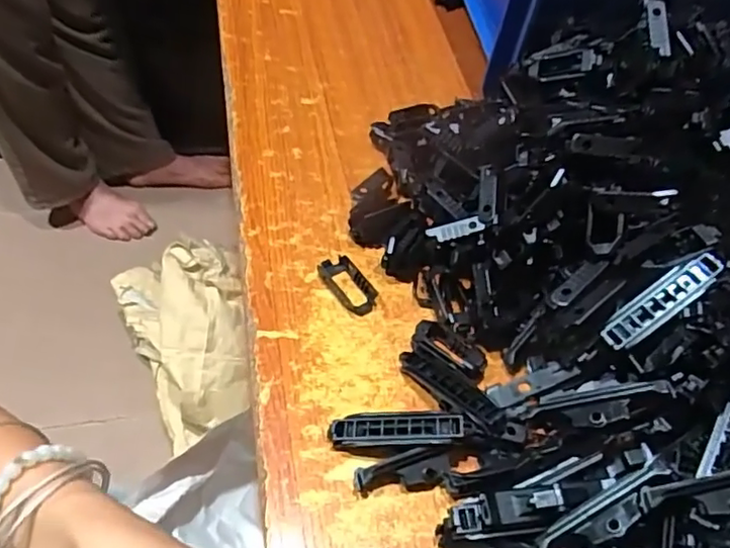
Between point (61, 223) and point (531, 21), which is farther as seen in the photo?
point (61, 223)

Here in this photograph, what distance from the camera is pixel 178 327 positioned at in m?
0.875

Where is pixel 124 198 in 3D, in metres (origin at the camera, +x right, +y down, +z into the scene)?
(-0.474, -0.147, 1.205)

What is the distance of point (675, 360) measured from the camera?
318mm

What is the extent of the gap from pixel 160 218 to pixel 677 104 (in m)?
1.034

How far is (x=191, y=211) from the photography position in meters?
1.238

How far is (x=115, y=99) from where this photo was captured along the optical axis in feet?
3.674

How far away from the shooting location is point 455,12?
683 mm

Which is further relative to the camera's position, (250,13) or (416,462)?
(250,13)

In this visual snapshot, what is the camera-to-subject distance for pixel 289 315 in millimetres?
403

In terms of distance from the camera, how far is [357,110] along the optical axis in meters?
0.557

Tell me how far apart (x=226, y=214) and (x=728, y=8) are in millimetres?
968

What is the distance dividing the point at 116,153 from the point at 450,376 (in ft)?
3.369

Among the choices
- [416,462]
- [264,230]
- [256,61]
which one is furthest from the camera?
[256,61]

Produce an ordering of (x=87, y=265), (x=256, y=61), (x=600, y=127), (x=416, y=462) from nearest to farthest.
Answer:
(x=416, y=462) → (x=600, y=127) → (x=256, y=61) → (x=87, y=265)

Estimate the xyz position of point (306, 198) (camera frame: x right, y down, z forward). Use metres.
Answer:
(-0.046, -0.059, 0.476)

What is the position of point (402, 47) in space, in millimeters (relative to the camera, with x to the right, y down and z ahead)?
(39, -234, 635)

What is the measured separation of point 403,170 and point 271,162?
0.110m

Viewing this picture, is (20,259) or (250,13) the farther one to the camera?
(20,259)

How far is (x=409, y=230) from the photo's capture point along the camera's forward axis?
43.6 centimetres

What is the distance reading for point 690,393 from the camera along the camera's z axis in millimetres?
314

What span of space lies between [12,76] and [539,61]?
807mm

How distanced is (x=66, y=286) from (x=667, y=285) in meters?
1.089
